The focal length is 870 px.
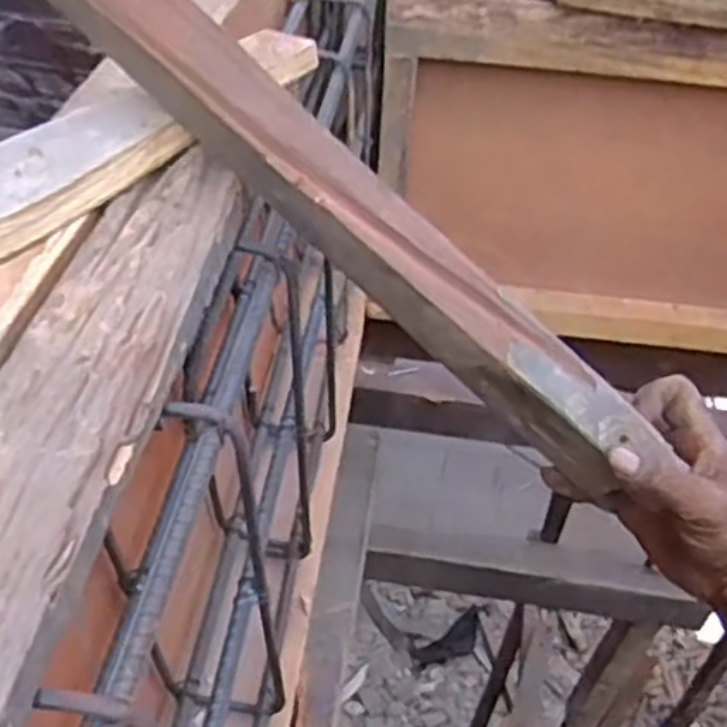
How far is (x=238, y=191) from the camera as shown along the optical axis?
55.1cm

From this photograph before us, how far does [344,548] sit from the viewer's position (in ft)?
3.560

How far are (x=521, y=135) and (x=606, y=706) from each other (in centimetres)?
95.4

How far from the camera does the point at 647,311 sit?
1259mm

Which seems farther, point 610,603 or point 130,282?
point 610,603

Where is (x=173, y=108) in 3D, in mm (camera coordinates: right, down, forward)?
(-115, -154, 543)

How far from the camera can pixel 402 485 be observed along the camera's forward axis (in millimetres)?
1247

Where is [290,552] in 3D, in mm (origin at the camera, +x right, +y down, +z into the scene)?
(-65, 169, 777)

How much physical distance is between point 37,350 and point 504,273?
0.914m

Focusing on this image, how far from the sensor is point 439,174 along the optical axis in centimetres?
116.5

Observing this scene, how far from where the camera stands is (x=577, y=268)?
1.244m

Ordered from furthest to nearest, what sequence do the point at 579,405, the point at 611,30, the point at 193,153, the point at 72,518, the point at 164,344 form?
the point at 611,30
the point at 193,153
the point at 579,405
the point at 164,344
the point at 72,518

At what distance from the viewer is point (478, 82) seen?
42.97 inches

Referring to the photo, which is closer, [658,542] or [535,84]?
[658,542]

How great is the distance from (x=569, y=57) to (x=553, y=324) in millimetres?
374

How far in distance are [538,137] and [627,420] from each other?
2.369 ft

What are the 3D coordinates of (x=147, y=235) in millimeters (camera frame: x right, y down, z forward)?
(-119, -70, 492)

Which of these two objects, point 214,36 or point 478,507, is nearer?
point 214,36

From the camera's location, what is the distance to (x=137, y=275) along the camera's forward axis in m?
0.467

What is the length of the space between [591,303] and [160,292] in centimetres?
91.2

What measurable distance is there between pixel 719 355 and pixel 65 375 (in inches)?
42.23

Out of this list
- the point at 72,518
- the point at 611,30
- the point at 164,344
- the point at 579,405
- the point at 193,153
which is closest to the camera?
the point at 72,518

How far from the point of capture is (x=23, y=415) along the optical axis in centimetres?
38.1
